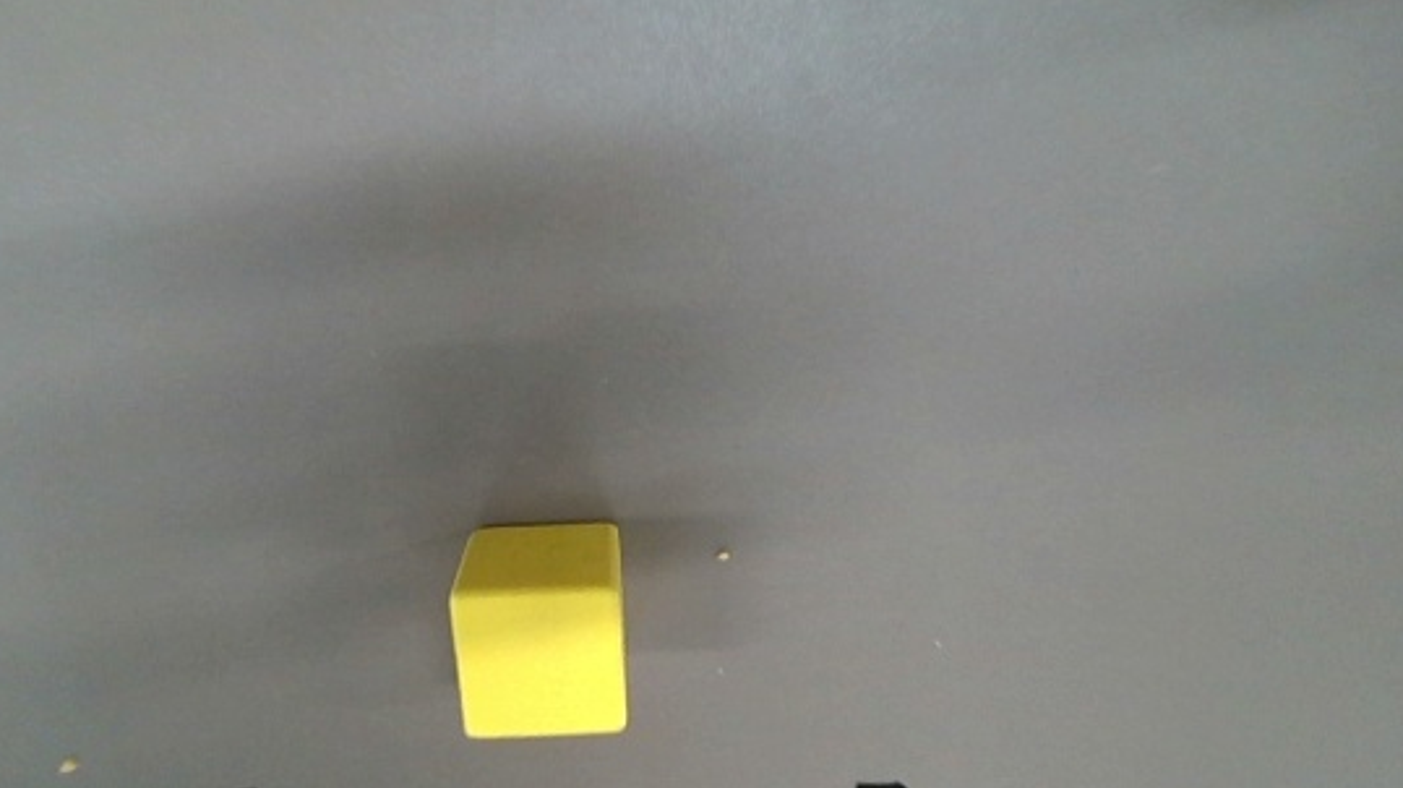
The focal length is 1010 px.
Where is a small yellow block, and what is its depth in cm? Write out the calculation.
Position in the image: (541, 588)
Endpoints: (533, 525), (542, 734)
Span in pixels = √((542 - 533)² + (734 - 525)²) = 209 px
True span ≈ 6.6 cm
Distance = focal length · true span / span in pixels = 1010 · 6.6 / 209 = 31.9 cm
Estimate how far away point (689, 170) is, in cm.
30.2
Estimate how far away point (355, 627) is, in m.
0.35
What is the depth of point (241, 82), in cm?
29.4
